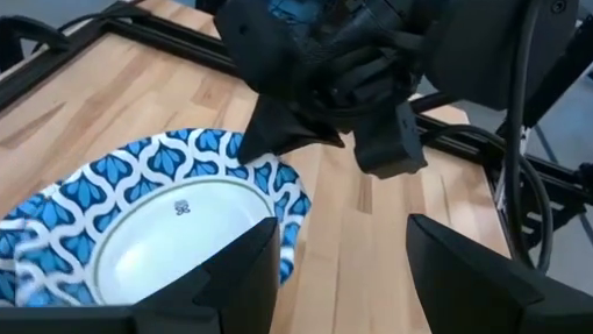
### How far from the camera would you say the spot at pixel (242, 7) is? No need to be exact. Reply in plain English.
It's 21 cm away.

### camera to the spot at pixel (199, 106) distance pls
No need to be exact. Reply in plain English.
It's 59 cm away.

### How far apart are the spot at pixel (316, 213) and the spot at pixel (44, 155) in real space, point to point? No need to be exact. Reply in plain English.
Estimated: 33 cm.

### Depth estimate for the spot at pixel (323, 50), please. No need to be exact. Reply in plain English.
Around 24 cm.

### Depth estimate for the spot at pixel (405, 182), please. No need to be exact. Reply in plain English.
61 cm or so.

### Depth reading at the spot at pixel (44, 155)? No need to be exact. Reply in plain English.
About 44 cm from the camera.

